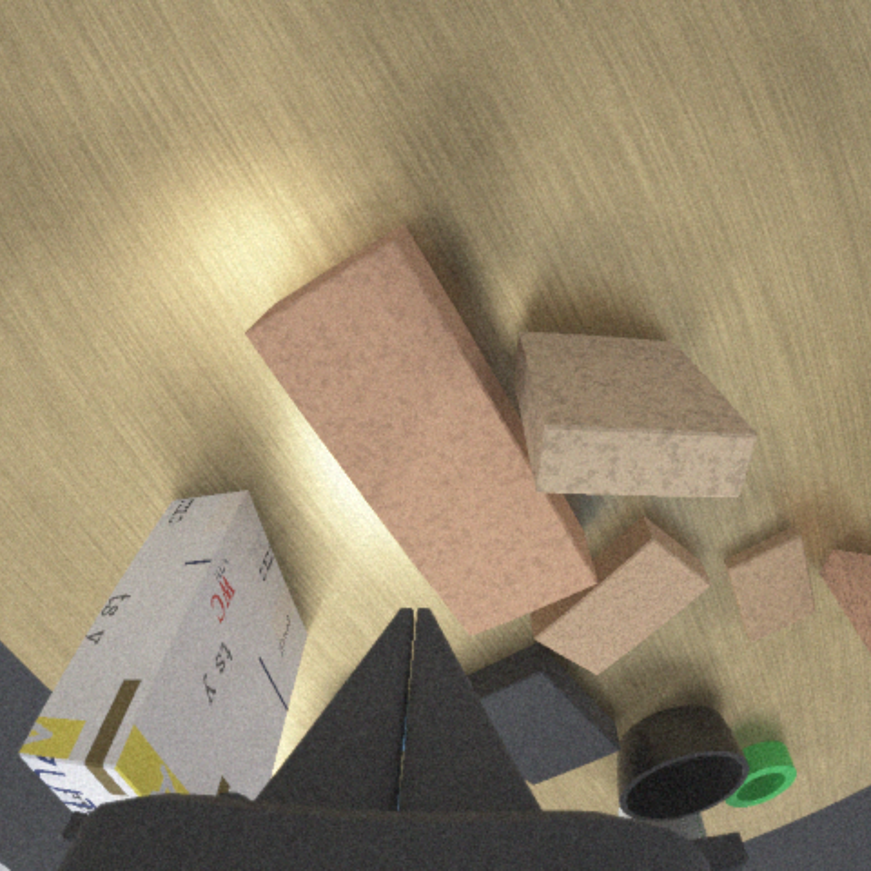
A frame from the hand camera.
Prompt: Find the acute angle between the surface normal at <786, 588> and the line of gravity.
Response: Approximately 0 deg.

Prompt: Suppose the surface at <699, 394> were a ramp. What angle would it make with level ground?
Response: Approximately 90 deg.

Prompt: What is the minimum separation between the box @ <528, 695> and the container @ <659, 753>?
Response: Approximately 8 millimeters.

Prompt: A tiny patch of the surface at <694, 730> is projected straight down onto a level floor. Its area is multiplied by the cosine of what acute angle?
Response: Approximately 82 deg.

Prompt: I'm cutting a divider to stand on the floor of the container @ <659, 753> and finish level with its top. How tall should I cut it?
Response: Approximately 32 millimeters.

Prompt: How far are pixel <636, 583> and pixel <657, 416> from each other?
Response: Approximately 107 millimeters.

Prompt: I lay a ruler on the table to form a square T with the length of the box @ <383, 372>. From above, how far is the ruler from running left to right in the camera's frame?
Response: Approximately 34 deg.

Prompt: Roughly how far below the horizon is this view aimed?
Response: Approximately 63 deg.

